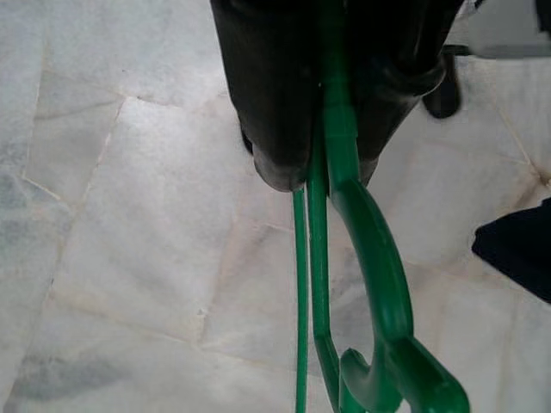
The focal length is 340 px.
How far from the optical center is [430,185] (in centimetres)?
65.2

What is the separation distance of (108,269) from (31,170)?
0.222 m

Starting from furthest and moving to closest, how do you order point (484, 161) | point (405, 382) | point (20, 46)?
1. point (484, 161)
2. point (20, 46)
3. point (405, 382)

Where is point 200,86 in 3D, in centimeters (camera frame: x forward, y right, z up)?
(60.8, -13.2, 22.4)

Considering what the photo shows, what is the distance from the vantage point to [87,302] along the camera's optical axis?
0.650 metres

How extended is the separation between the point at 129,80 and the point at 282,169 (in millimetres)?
619

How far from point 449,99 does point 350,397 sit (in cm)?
67.6

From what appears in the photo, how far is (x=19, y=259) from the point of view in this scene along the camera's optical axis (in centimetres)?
63.0

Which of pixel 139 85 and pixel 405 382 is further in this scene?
pixel 139 85

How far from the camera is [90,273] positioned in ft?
2.110

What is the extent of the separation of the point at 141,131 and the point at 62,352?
0.451 meters

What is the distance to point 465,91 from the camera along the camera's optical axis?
0.637m

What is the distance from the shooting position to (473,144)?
0.653m

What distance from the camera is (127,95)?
23.53 inches

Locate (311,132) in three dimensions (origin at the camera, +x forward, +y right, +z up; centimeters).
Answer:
(6.7, 0.7, 1.6)

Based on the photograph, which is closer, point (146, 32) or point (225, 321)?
point (146, 32)

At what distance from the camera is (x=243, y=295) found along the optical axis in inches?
26.38
